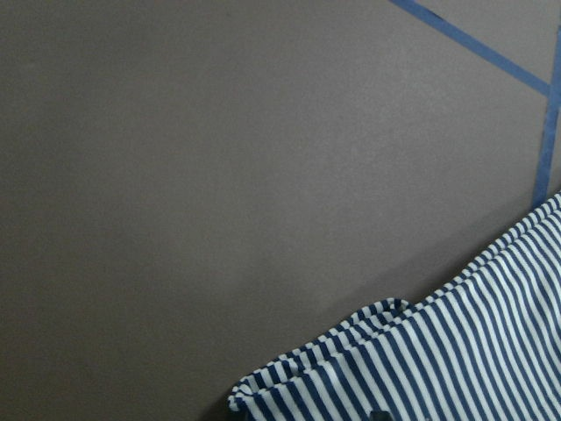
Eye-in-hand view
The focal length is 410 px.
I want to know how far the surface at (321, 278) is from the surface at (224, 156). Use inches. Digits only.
2.8
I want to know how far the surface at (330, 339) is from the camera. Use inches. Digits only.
7.1
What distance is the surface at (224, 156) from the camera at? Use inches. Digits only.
7.4
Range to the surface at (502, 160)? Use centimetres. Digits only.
23.9
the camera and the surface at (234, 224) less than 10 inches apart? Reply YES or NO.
YES
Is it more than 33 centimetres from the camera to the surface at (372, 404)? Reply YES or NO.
NO
